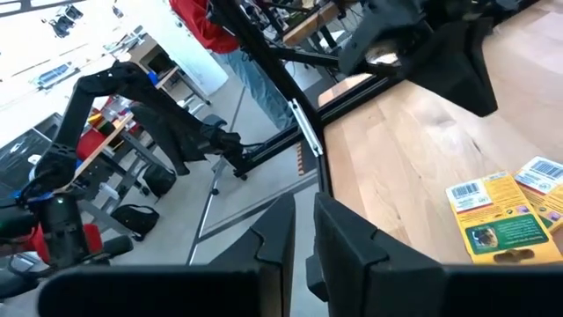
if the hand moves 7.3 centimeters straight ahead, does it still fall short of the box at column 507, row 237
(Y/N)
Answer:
Y.
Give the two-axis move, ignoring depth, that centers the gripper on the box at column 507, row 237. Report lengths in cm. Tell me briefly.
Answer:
The move is 22 centimeters to the right and 12 centimeters down.
